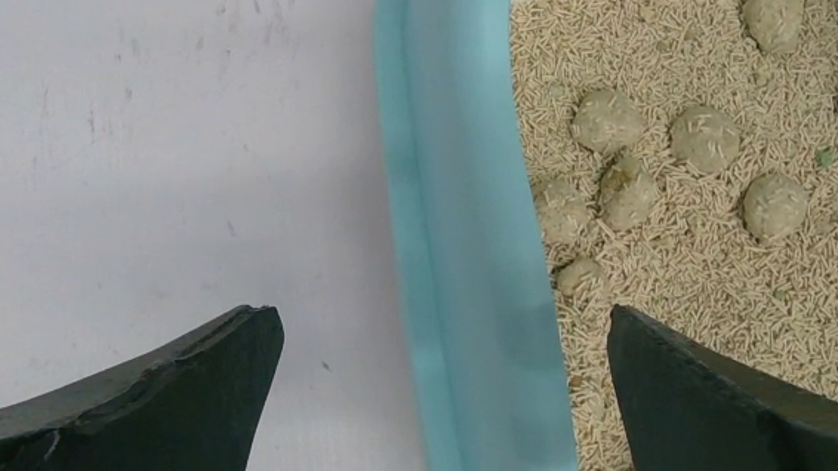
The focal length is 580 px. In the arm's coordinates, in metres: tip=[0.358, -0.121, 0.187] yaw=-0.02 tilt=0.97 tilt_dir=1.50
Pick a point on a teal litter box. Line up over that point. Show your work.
Teal litter box: pixel (471, 259)
Spot straight below the gripper: (428, 312)
Error right in the picture ~ 0.012 m
Error up in the picture ~ 0.016 m
Picture right, in the arm's axes = (cos(yaw), sin(yaw)) = (cos(-0.02), sin(-0.02)) = (1.000, -0.020)
Picture up, in the arm's axes = (-sin(yaw), cos(yaw)) = (0.020, 1.000)
Move = error right * picture right + error up * picture up = 0.012 * (1.000, -0.020) + 0.016 * (0.020, 1.000) = (0.012, 0.016) m
Goal = tip + move = (0.358, -0.121) + (0.012, 0.016) = (0.370, -0.105) m
Distance to move = sqrt(0.012**2 + 0.016**2) = 0.02000 m
Lined up already (within 0.02 m)? 0.02000 >= 0.02, so no
